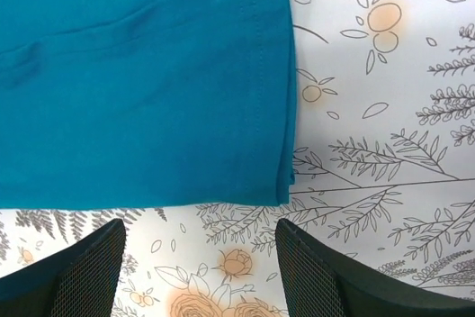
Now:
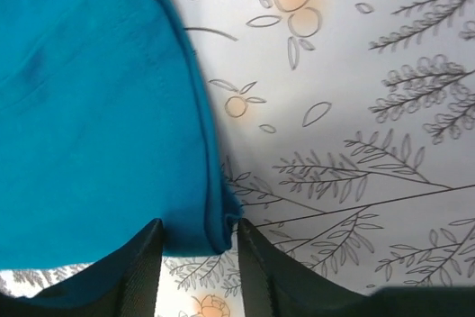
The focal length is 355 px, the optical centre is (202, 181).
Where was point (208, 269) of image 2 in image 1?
[243, 226]
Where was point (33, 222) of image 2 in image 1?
[72, 165]
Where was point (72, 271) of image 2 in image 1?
[93, 219]
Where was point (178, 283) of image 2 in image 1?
[209, 237]
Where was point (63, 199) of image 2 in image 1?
[116, 146]
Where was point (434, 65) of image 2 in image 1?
[469, 91]
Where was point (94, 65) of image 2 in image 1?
[196, 34]
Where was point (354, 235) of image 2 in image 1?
[379, 207]
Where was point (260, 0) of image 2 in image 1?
[356, 17]
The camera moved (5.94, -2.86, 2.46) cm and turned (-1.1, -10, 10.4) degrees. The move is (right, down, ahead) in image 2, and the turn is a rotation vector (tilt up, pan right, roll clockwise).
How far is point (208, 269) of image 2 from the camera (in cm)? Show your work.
Same point in image 1: (243, 226)
Lens distortion: small
Without the rotation = (243, 226) rotated by (1.1, 10, -10.4) degrees = (314, 207)
Parallax in x = 314 - 208 = 106 px
Pixels from centre = 314 - 202 = 112 px
Depth = (focal length * move right - pixels from centre * move ahead) / parallax = (355 * 5.94 - 112 * 2.46) / 106 = (2108.7 - 275.52) / 106 = 1833.18 / 106 = 17.3 cm
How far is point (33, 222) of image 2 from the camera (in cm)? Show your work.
Same point in image 1: (72, 165)
Lens distortion: small
Without the rotation = (72, 165) rotated by (1.1, 10, -10.4) degrees = (137, 176)
Parallax in x = 137 - 33 = 104 px
Pixels from centre = 137 - 202 = -65 px
Depth = (focal length * move right - pixels from centre * move ahead) / parallax = (355 * 5.94 - (-65) * 2.46) / 104 = (2108.7 - (-159.9)) / 104 = 2268.6 / 104 = 21.8 cm
